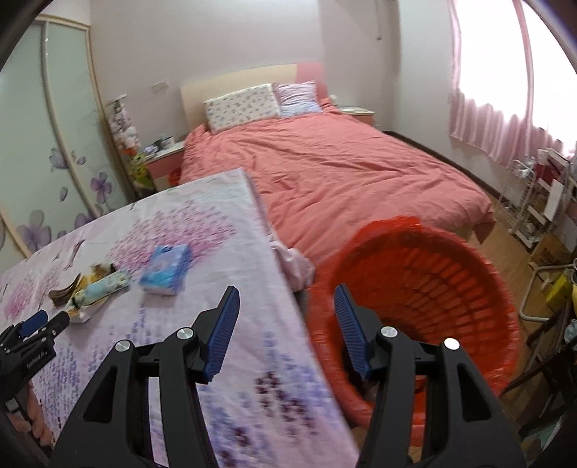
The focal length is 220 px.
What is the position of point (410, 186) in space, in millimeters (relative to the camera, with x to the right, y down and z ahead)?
(520, -207, 825)

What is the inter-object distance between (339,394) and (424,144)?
3004 mm

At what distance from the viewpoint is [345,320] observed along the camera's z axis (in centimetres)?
9.4

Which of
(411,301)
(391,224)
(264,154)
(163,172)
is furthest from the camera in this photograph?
(163,172)

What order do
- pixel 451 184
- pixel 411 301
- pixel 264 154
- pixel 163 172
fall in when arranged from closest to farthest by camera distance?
pixel 411 301, pixel 451 184, pixel 264 154, pixel 163 172

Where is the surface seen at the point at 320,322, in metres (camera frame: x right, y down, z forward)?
(0.032, 0.087, 0.209)

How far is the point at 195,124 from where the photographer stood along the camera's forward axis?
1.859m

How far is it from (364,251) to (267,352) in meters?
0.182

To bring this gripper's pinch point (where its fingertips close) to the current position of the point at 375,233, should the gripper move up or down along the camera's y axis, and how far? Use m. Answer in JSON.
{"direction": "up", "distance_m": 0.038}

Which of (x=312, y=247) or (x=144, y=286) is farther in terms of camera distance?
(x=312, y=247)

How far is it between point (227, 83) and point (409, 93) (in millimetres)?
2215

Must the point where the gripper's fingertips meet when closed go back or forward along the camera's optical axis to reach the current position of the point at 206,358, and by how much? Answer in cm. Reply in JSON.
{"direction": "back", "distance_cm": 6.3}

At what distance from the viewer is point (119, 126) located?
1480 millimetres

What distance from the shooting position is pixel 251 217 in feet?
1.099

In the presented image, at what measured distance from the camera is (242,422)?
13.2 cm

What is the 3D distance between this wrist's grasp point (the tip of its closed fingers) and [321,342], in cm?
9.6

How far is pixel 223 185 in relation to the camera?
0.431 meters

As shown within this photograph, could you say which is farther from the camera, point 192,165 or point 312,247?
point 192,165

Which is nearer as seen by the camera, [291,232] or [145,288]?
[145,288]

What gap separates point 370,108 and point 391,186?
2.267 m

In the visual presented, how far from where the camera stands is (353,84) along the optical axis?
2173 millimetres

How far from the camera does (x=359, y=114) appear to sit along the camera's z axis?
206.9cm

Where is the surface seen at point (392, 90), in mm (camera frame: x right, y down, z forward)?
(1437, -1990, 2325)

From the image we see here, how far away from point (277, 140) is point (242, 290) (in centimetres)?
140.3

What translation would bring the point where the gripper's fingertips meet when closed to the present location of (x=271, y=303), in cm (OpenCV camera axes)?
(-1.8, 3.3, 9.1)

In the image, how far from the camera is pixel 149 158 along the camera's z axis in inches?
66.03

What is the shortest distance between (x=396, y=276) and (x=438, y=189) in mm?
718
